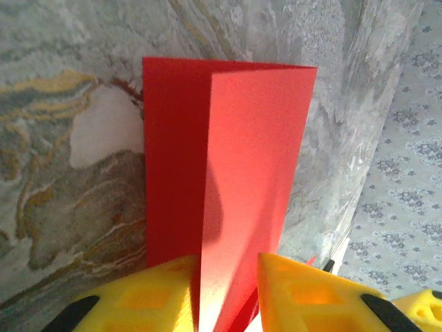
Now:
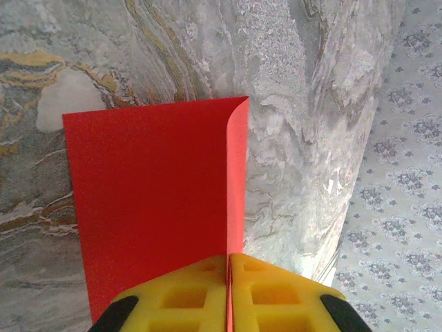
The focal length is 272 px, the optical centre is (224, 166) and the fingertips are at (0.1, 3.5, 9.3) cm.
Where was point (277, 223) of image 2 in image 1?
[305, 209]
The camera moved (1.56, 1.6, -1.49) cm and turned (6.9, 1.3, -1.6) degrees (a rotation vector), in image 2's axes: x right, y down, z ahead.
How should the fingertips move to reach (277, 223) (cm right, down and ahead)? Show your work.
Same point in image 1: (305, 209)
Lens distortion: small
Without the rotation = (305, 209) rotated by (-6.9, -1.3, 1.6) degrees = (299, 245)
Disparity in x = 299 - 277 = 22 px
Pixels from centre = 299 - 224 = 75 px
Depth = (focal length * move right - pixels from centre * move ahead) / disparity = (272 * 1.56 - 75 * (-1.49)) / 22 = (424.32 - (-111.75)) / 22 = 536.07 / 22 = 24.4 cm
Right of the camera = (x - centre x) * depth / focal length = (277 - 224) * 24.4 / 272 = 4.8 cm
Down from the camera = (y - centre y) * depth / focal length = (223 - 166) * 24.4 / 272 = 5.1 cm
Offset = (right, down, depth) - fingertips = (4.8, 5.1, 24.4) - (0.1, 3.5, 9.3) = (4.7, 1.6, 15.1) cm
Would closing now pinch that exact spot? no
